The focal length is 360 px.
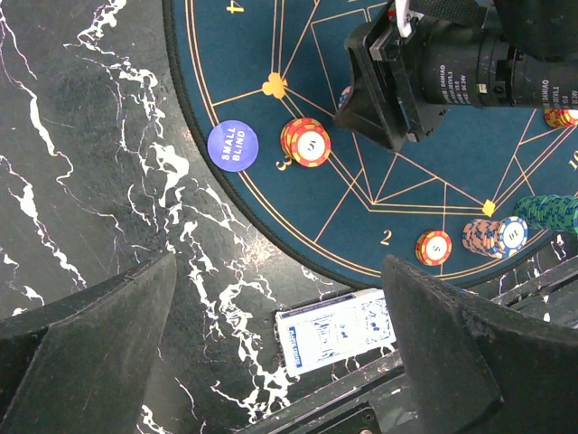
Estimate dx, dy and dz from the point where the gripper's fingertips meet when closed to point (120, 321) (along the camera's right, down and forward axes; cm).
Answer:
(-4.5, 1.1, -4.8)

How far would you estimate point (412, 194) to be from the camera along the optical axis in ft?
1.292

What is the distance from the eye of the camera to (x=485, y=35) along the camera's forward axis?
0.199 metres

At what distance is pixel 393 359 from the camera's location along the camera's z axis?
1.398 feet

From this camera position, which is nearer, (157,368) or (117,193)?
(117,193)

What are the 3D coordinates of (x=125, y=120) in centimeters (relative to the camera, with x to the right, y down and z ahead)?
(-14.0, -8.8, 31.4)

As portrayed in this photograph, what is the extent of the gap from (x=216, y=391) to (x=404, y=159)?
0.320 meters

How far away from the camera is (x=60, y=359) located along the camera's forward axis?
0.075 m

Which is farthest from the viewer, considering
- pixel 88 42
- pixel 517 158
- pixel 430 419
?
pixel 517 158

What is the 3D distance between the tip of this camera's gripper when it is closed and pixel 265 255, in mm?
216

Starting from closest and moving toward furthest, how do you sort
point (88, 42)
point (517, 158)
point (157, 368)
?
point (88, 42) → point (157, 368) → point (517, 158)

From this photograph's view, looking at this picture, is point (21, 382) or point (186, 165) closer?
point (21, 382)

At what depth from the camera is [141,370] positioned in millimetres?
115

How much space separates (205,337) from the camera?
0.360 m

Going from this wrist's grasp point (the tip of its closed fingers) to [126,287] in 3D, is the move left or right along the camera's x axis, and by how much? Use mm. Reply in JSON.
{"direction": "left", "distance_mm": 45}

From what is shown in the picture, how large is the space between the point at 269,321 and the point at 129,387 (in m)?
0.276

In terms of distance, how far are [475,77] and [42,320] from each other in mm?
238

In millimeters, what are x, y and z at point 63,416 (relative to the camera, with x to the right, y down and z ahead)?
(-48, 43, 77)

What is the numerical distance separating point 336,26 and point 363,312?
294 mm

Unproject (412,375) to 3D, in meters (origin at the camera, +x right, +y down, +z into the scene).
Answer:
(0.043, 0.051, 0.116)

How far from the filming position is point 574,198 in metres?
0.383

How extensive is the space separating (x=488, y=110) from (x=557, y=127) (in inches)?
4.07

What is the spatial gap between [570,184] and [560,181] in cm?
1.8

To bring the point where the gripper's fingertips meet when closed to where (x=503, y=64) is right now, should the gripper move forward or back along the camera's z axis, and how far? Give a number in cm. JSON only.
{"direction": "forward", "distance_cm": 4.6}

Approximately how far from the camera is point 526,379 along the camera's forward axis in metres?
0.061

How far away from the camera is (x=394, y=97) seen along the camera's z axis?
25.4cm

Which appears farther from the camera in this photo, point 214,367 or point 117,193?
point 214,367
